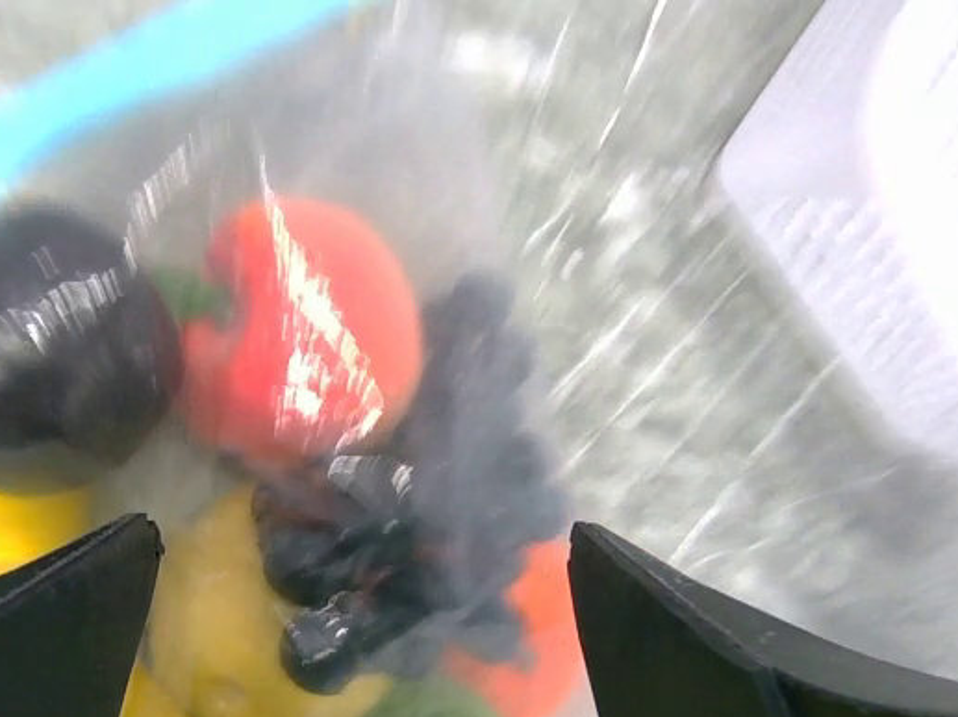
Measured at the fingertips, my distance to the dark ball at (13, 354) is 3 inches.
